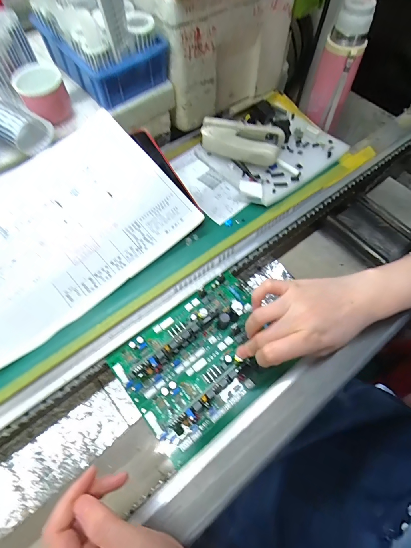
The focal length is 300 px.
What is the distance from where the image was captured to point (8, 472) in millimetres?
357

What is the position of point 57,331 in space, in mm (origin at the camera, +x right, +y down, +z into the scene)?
(-167, 64, 336)

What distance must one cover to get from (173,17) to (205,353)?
17.67 inches

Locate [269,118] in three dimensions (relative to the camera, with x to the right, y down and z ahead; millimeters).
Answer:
(104, -252, 484)

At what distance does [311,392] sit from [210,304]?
0.472 ft

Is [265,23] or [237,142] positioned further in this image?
[265,23]

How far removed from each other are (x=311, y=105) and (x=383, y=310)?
0.447 metres

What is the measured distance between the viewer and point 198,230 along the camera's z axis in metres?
0.399

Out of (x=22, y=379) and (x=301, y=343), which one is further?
(x=22, y=379)

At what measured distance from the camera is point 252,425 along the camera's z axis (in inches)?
11.68

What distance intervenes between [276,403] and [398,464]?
0.370 feet

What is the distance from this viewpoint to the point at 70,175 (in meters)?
0.392

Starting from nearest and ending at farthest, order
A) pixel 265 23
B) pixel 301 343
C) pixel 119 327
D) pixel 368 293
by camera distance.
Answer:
pixel 301 343
pixel 368 293
pixel 119 327
pixel 265 23

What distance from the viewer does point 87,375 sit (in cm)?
32.5

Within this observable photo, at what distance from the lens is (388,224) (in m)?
0.532

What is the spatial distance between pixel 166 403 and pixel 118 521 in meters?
0.115

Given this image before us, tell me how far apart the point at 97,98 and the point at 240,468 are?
20.36 inches

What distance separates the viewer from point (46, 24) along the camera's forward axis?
433 mm

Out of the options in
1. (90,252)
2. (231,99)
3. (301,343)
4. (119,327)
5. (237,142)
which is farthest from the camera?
(231,99)

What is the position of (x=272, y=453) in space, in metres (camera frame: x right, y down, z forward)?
(0.066, 0.175, 0.291)

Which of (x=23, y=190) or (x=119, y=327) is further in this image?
(x=23, y=190)

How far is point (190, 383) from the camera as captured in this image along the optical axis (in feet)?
1.043

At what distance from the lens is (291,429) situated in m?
0.301
